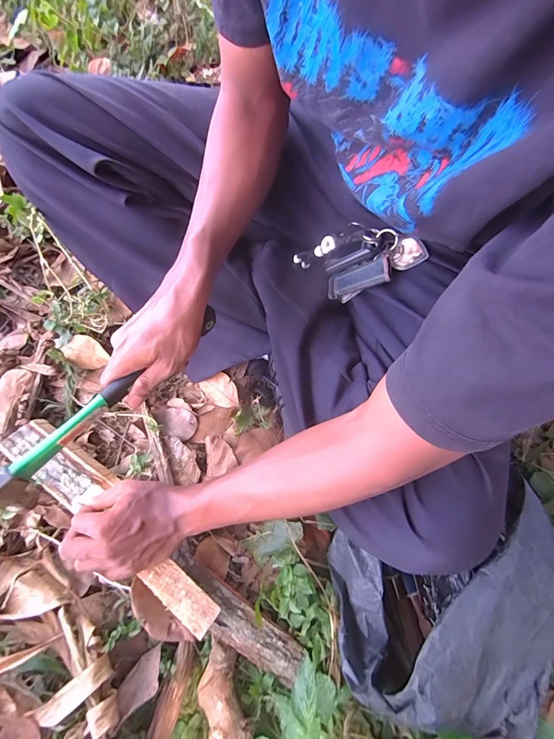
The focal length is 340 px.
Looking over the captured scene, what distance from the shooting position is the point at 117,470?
1.564 feet

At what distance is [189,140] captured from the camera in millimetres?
408

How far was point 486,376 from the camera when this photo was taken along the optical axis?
0.578ft

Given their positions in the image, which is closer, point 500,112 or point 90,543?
point 500,112

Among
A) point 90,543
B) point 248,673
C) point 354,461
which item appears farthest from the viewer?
point 248,673

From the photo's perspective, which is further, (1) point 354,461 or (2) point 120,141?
(2) point 120,141

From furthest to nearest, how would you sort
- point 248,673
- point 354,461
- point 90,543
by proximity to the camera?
point 248,673
point 90,543
point 354,461

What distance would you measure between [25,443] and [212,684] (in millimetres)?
368

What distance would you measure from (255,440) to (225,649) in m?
0.237

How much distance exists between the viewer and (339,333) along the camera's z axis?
39.3 cm

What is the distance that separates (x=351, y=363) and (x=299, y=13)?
10.96 inches

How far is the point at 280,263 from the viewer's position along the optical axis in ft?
1.513

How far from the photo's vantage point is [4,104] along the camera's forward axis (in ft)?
1.140

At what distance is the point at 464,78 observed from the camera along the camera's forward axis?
190mm

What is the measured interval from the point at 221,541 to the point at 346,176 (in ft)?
1.464

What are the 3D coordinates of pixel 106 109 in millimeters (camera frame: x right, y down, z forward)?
(-186, -284, 373)

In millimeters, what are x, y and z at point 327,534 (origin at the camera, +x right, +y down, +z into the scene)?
(65, 211, 436)

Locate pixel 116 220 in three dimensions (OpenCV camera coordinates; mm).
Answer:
(-183, -169, 388)

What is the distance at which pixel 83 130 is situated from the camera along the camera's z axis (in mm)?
361

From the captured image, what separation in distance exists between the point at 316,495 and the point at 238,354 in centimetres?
26.2

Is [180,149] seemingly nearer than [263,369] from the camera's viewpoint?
Yes

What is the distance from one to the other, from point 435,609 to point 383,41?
20.93 inches

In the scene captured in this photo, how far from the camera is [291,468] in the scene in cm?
28.5
